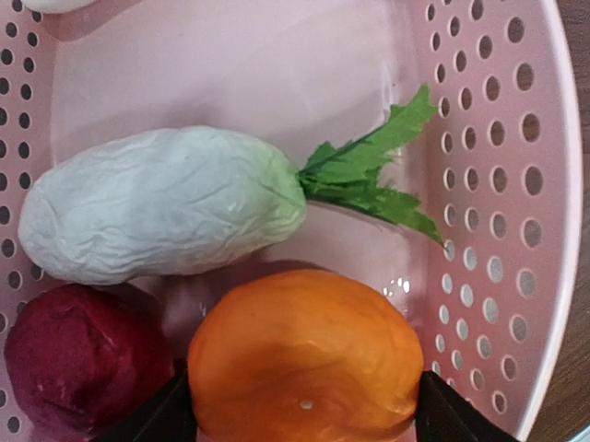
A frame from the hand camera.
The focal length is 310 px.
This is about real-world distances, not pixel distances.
I'd like to know the distance between point (387, 183) and point (100, 203). Roughly is fine.
Somewhere around 11 cm.
For the pink basket near (553, 231) and point (401, 139), which is farther from the camera?
Point (401, 139), by depth.
the depth at the wrinkled white radish near (161, 203)? Roughly is fine.
Somewhere near 9 cm.
What's the camera depth reading for the smooth orange fruit near (300, 354)? Roughly is fine.
Approximately 8 cm.
